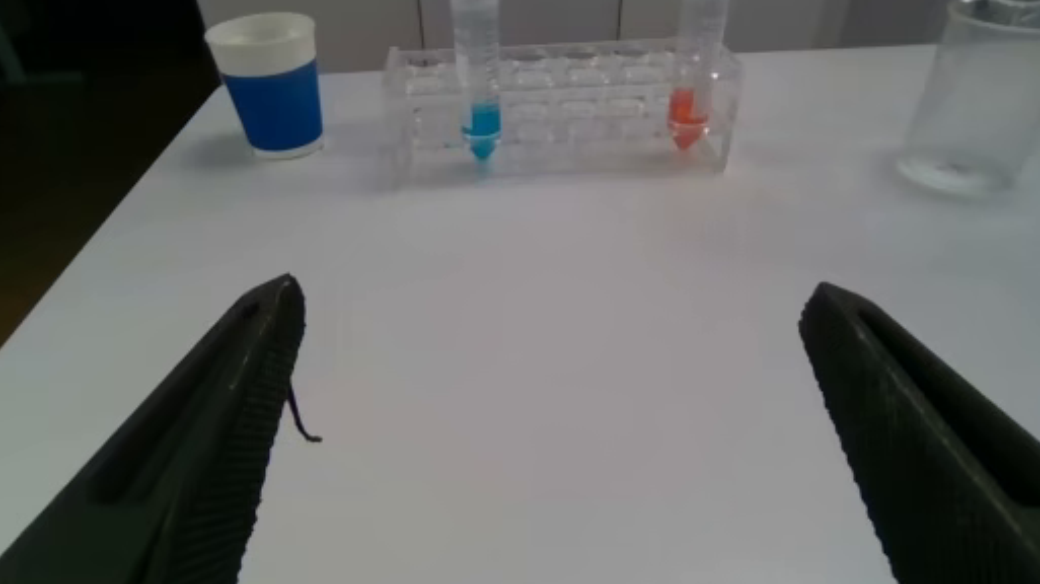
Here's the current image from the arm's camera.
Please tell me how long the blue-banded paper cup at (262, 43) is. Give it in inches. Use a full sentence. A ruler laid along the blue-banded paper cup at (262, 43) would read about 4.1 in.
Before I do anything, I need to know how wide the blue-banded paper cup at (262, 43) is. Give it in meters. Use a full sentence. The estimated width of the blue-banded paper cup at (262, 43) is 0.064 m.
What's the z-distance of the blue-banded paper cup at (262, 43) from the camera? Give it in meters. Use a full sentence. Along the camera's viewing axis, the blue-banded paper cup at (262, 43) is 0.441 m out.
